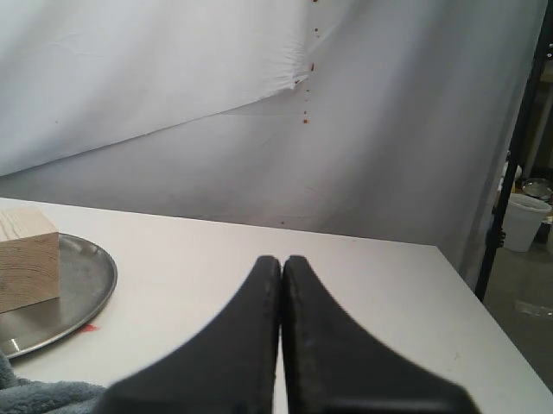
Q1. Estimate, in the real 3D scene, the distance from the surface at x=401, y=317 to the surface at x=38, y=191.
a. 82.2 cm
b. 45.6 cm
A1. a

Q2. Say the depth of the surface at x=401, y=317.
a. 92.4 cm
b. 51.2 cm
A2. b

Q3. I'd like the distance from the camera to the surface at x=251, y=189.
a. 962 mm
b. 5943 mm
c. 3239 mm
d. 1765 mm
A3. a

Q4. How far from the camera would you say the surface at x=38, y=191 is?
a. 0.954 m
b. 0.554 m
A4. a

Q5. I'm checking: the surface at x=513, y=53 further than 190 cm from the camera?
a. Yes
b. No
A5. b

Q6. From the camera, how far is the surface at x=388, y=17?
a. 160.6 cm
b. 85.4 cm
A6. b

